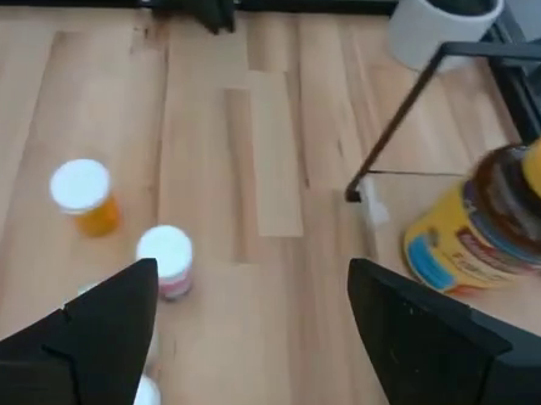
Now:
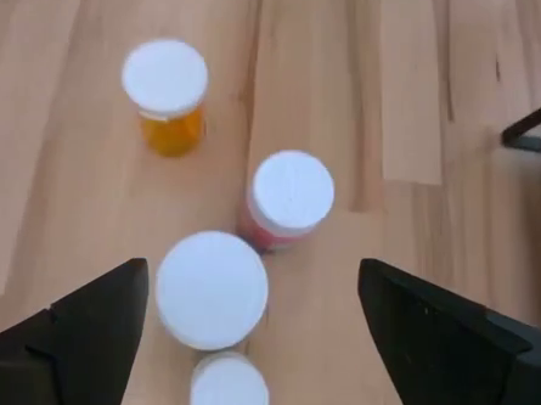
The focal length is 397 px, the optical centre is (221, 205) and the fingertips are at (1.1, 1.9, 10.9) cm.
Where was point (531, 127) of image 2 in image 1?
[355, 186]
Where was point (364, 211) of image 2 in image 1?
[244, 263]
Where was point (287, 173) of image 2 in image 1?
[168, 242]
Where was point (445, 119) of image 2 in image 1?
[303, 187]
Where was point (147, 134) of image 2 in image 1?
[76, 223]
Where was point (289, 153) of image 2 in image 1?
[167, 227]
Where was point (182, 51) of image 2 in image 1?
[90, 167]
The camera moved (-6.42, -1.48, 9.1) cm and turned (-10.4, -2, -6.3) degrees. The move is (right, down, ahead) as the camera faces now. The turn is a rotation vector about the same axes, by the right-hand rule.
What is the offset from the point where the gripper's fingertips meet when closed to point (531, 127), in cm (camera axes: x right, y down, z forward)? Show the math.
In image 1: (355, 186)
Lens distortion: small
Corrected for the turn = (355, 186) rotated by (10.4, 2, 6.3) degrees = (379, 128)
Disparity in x = 379 - 531 = -152 px
Pixels from centre = 379 - 221 = 158 px
Depth = (focal length · move right - pixels from centre · move ahead) / disparity = (397 · (-6.42) - 158 · 9.1) / (-152) = (-2548.74 - 1437.8) / (-152) = -3986.54 / (-152) = 26.2 cm
Right of the camera ≈ 20.8 cm
Down from the camera ≈ -5.3 cm
Offset = (right, down, depth) - fingertips = (20.8, -5.3, 26.2) - (1.1, 1.9, 10.9) = (19.7, -7.2, 15.3) cm
Between the fingers? no
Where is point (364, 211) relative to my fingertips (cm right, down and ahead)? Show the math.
In image 1: (244, 263)
Lens distortion: small
Corrected for the turn = (244, 263) rotated by (10.4, 2, 6.3) degrees = (255, 194)
Disparity in x = 255 - 364 = -109 px
Pixels from centre = 255 - 221 = 34 px
Depth = (focal length · move right - pixels from centre · move ahead) / disparity = (397 · (-6.42) - 34 · 9.1) / (-109) = (-2548.74 - 309.4) / (-109) = -2858.14 / (-109) = 26.2 cm
Right of the camera = (x - centre x) · depth / focal length = (364 - 221) · 26.2 / 397 = 9.4 cm
Down from the camera = (y - centre y) · depth / focal length = (211 - 205) · 26.2 / 397 = 0.4 cm
Offset = (right, down, depth) - fingertips = (9.4, 0.4, 26.2) - (1.1, 1.9, 10.9) = (8.3, -1.5, 15.3) cm
Between the fingers? no
